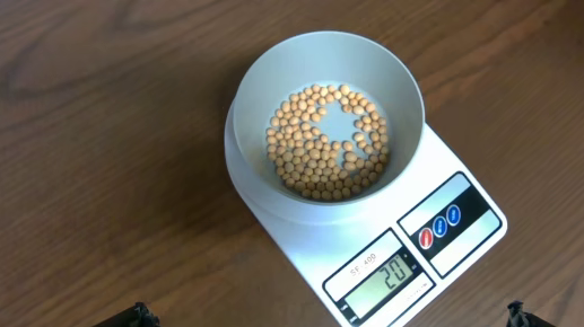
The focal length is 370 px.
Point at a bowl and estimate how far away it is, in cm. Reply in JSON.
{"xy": [325, 58], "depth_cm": 25.9}
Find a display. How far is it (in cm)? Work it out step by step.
Position in the image: (389, 277)
Opposite edges: (352, 308), (406, 264)
Span in the image = √((406 − 352)² + (308 − 264)²) = 70 px
Real span ≈ 5.2 cm
Distance = focal length × real span / span in the image = 370 × 5.2 / 70 = 27.5 cm
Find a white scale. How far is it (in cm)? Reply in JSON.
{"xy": [381, 249], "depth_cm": 27.3}
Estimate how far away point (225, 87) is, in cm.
32.3
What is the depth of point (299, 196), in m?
0.256
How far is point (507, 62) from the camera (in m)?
0.340
